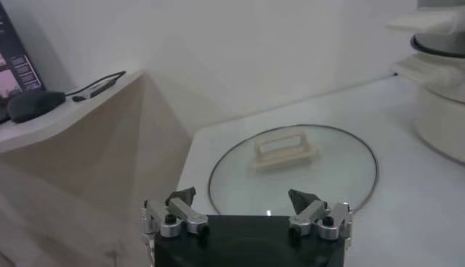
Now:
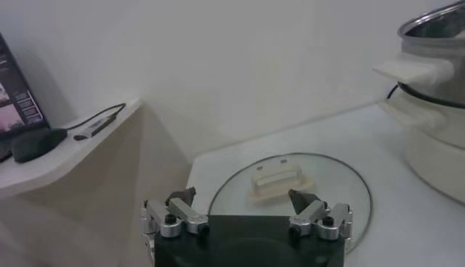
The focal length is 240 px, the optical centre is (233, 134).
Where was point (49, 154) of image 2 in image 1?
[46, 114]
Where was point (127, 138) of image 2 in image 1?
[127, 109]
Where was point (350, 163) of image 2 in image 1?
[355, 133]
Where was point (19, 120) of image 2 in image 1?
[16, 87]
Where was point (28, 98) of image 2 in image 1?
[26, 63]
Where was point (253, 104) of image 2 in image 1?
[257, 76]
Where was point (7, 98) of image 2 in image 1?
[4, 63]
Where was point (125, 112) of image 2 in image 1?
[125, 79]
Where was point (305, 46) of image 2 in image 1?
[313, 16]
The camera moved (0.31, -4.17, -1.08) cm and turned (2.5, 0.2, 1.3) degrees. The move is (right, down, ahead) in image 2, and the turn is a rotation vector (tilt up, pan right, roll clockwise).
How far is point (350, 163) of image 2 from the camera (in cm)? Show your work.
In image 1: (355, 133)
Lens distortion: small
With the camera's turn undone = (355, 133) rotated by (-2.5, -0.2, -1.3) degrees = (354, 141)
Parallax in y = 141 − 163 = -22 px
Pixels from centre = 141 − 134 = 7 px
Depth = (focal length × move down − pixels from centre × move ahead) / parallax = (240 × (-4.17) − 7 × (-1.08)) / (-22) = (-1000.8 − (-7.56)) / (-22) = -993.24 / (-22) = 45.1 cm
